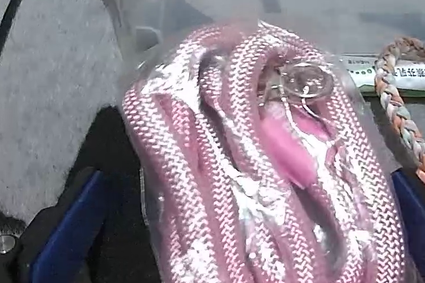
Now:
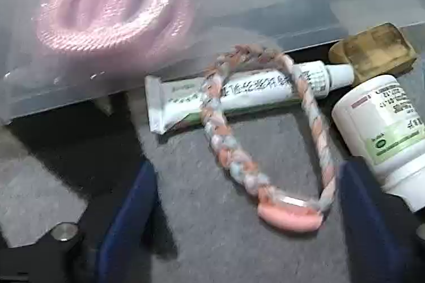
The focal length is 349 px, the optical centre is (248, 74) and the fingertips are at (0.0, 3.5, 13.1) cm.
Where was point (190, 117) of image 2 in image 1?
[364, 87]
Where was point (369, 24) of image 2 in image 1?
out of view
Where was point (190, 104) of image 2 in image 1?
[365, 77]
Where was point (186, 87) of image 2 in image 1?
[360, 62]
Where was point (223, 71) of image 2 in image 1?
[396, 54]
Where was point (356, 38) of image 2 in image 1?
out of view
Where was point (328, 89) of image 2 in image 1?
out of view
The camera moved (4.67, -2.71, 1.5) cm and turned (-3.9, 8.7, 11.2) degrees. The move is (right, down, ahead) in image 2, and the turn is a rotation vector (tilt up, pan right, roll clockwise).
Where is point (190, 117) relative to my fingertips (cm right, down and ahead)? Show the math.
In image 1: (364, 87)
Lens distortion: small
Without the rotation = (364, 87) rotated by (3.9, -8.7, -11.2) degrees = (306, 46)
Shift in x = 306 − 190 = 116 px
Pixels from centre = 306 − 248 = 58 px
Depth = (focal length × move right − pixels from centre × move ahead) / shift = (349 × 4.67 − 58 × 1.5) / 116 = (1629.83 − 87) / 116 = 1542.83 / 116 = 13.3 cm
Right of the camera = (x − centre x) × depth / focal length = (190 − 248) × 13.3 / 349 = -2.2 cm
Down from the camera = (y − centre y) × depth / focal length = (117 − 74) × 13.3 / 349 = 1.6 cm
Offset = (right, down, depth) − fingertips = (-2.2, 1.6, 13.3) − (0.0, 3.5, 13.1) = (-2.2, -1.9, 0.2) cm
Between the fingers? maybe
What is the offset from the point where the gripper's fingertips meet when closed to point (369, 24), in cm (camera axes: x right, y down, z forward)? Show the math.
In image 1: out of view, so can't triangulate
Estimated depth ≈ 16.2 cm
Right of the camera ≈ 5.9 cm
Down from the camera ≈ -2.5 cm
Offset = (right, down, depth) − fingertips = (5.9, -2.5, 16.2) − (0.0, 3.5, 13.1) = (5.9, -6.0, 3.1) cm
Between the fingers? no
